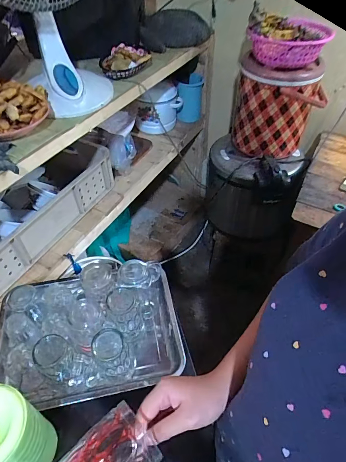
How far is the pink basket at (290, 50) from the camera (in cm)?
104.3
